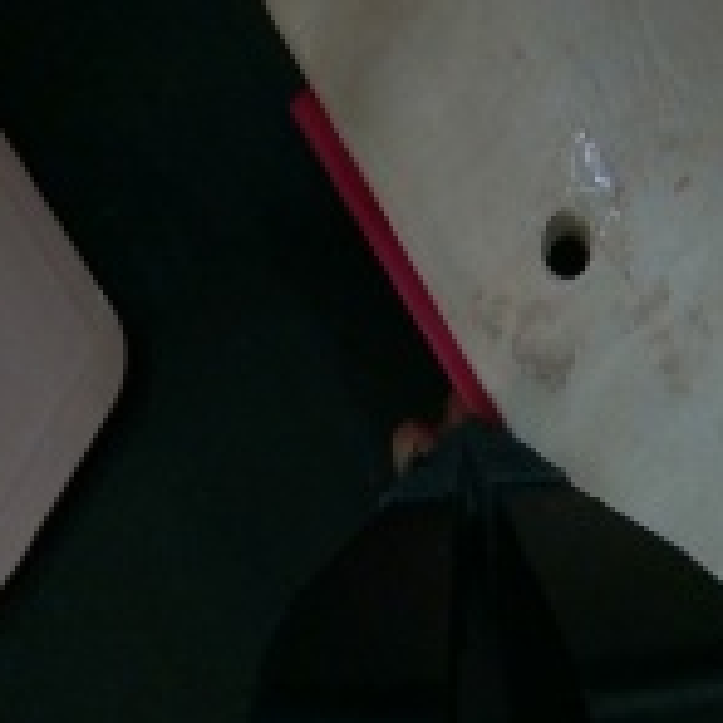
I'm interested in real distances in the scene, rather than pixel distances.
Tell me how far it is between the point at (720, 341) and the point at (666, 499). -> 0.022m
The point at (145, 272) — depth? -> 0.281m
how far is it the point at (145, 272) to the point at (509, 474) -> 0.194m
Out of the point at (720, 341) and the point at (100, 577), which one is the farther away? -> The point at (100, 577)
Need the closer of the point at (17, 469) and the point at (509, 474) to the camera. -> The point at (509, 474)
